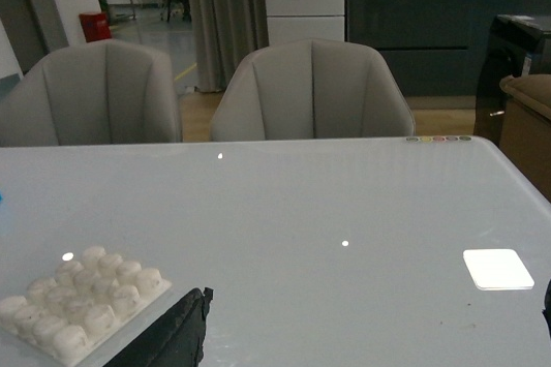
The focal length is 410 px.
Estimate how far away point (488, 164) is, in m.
0.777
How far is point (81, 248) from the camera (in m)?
0.562
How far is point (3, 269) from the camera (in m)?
0.522
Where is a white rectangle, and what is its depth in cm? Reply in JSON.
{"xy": [495, 269], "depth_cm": 51.7}
